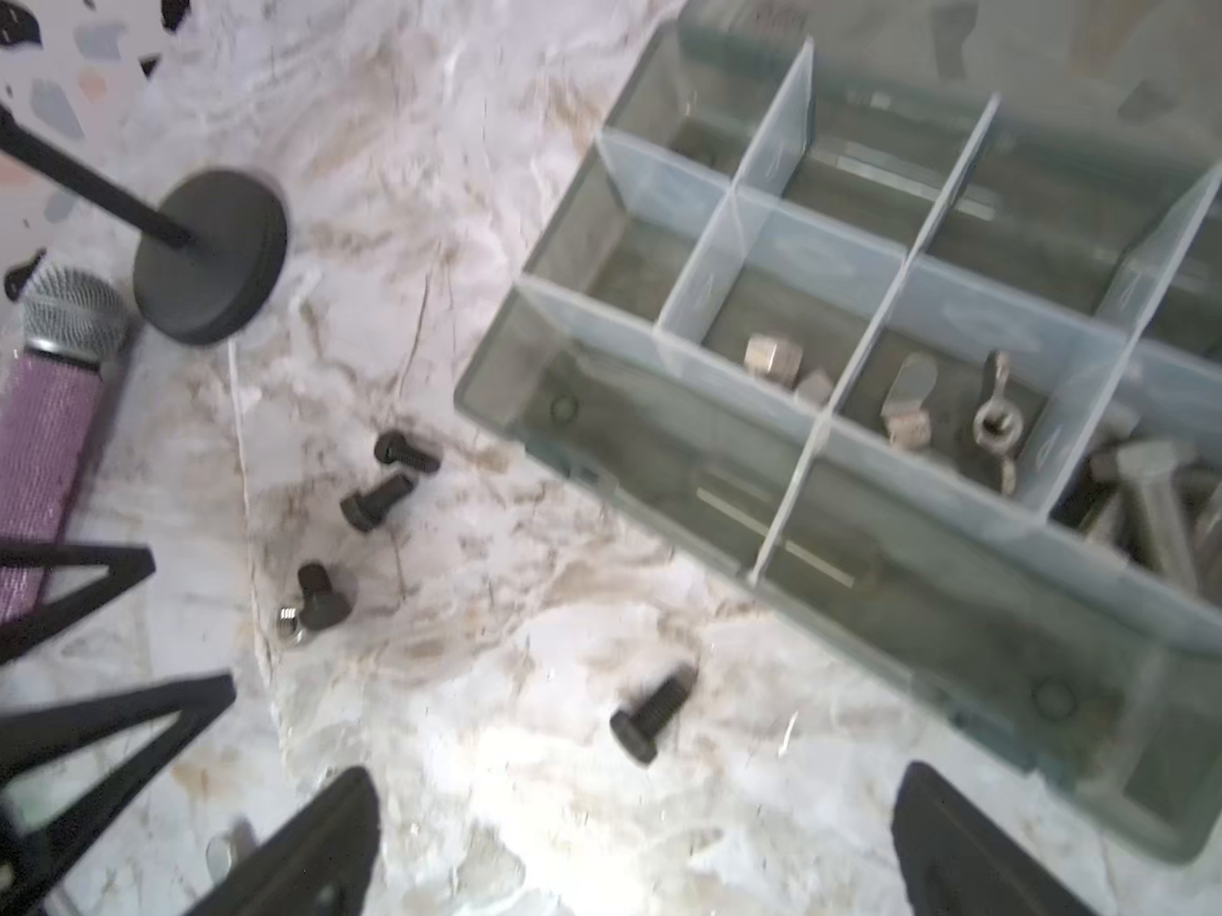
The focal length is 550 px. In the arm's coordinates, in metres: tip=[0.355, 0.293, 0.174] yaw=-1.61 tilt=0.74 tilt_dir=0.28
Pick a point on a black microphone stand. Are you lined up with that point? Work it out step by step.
Black microphone stand: at (214, 237)
Going straight down, the gripper lands at: (735, 690)
Offset right in the image ~ -0.317 m
Offset up in the image ~ 0.248 m
Image right, in the arm's axes = (cos(yaw), sin(yaw)) = (cos(-1.61), sin(-1.61)) = (-0.039, -0.999)
Image up, in the arm's axes = (-sin(yaw), cos(yaw)) = (0.999, -0.039)
Move = offset right * image right + offset up * image up = -0.317 * (-0.039, -0.999) + 0.248 * (0.999, -0.039) = (0.260, 0.307) m
Target = tip + move = (0.355, 0.293) + (0.260, 0.307) = (0.615, 0.600) m
Length of the move = sqrt(0.260**2 + 0.307**2) = 0.402 m
Lined up (within 0.02 m)? 0.402 >= 0.02, so no
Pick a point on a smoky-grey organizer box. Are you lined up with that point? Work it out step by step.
Smoky-grey organizer box: at (776, 150)
Going straight down, the gripper lands at: (735, 690)
Offset right in the image ~ 0.030 m
Offset up in the image ~ 0.212 m
Image right, in the arm's axes = (cos(yaw), sin(yaw)) = (cos(-1.61), sin(-1.61)) = (-0.039, -0.999)
Image up, in the arm's axes = (-sin(yaw), cos(yaw)) = (0.999, -0.039)
Move = offset right * image right + offset up * image up = 0.030 * (-0.039, -0.999) + 0.212 * (0.999, -0.039) = (0.211, -0.038) m
Target = tip + move = (0.355, 0.293) + (0.211, -0.038) = (0.566, 0.255) m
Length of the move = sqrt(0.211**2 + (-0.038)**2) = 0.214 m
Lined up (within 0.02 m)? 0.214 >= 0.02, so no
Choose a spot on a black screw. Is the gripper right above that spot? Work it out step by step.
Black screw: at (366, 508)
Going straight down, the gripper lands at: (735, 690)
Offset right in the image ~ -0.187 m
Offset up in the image ~ 0.080 m
Image right, in the arm's axes = (cos(yaw), sin(yaw)) = (cos(-1.61), sin(-1.61)) = (-0.039, -0.999)
Image up, in the arm's axes = (-sin(yaw), cos(yaw)) = (0.999, -0.039)
Move = offset right * image right + offset up * image up = -0.187 * (-0.039, -0.999) + 0.080 * (0.999, -0.039) = (0.087, 0.184) m
Target = tip + move = (0.355, 0.293) + (0.087, 0.184) = (0.442, 0.477) m
Length of the move = sqrt(0.087**2 + 0.184**2) = 0.204 m
Lined up (within 0.02 m)? 0.204 >= 0.02, so no
